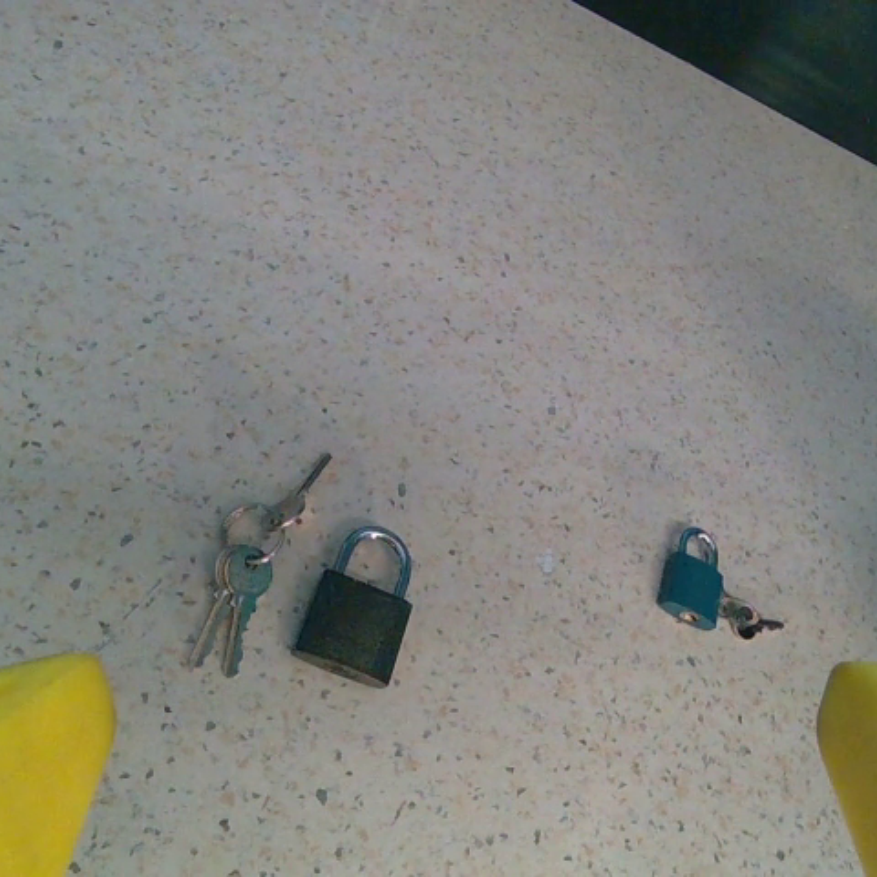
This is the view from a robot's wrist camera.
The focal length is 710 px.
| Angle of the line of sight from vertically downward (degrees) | 36 |
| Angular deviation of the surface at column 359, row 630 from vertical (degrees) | 88 |
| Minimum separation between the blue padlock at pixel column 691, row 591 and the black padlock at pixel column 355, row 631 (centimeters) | 11.3 |
